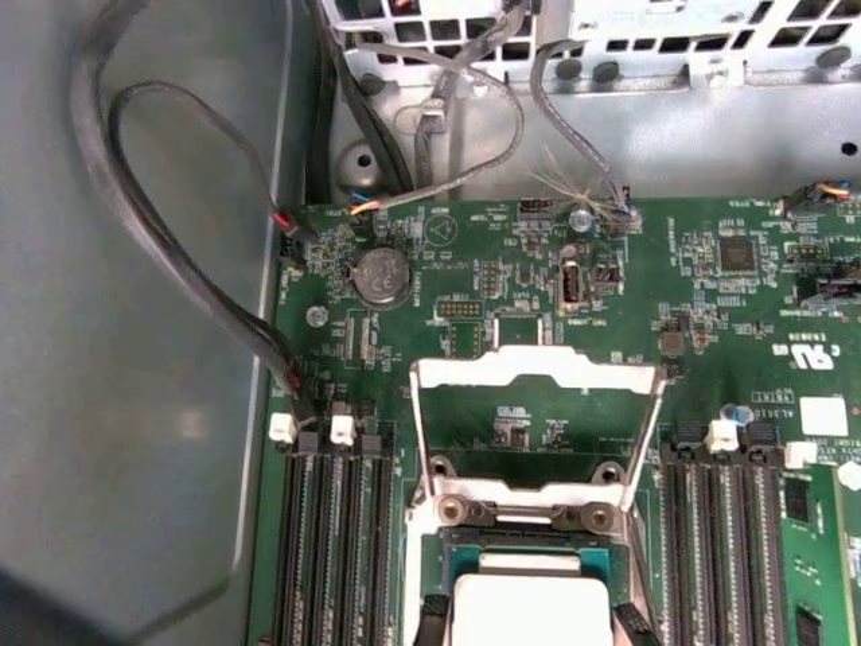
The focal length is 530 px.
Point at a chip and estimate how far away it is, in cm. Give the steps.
Pixel: (736, 249)
Edges: (736, 237), (738, 272)
Span in the image = √((738 − 736)² + (272 − 237)²) = 35 px
Actual span ≈ 1.2 cm
Distance = focal length × actual span ÷ span in the image = 530 × 1.2 ÷ 35 = 18.2 cm
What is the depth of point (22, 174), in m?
0.09
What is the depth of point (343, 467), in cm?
17.8
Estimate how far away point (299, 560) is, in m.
0.18
